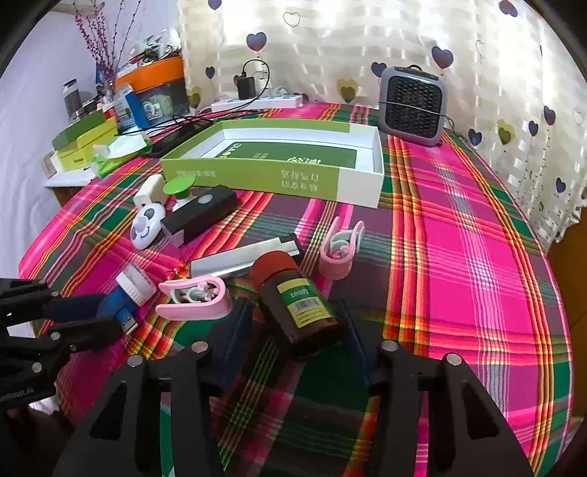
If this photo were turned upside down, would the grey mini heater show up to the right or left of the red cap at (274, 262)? left
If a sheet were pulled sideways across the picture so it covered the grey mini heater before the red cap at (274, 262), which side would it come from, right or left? right
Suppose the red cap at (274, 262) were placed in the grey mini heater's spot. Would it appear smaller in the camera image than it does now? yes
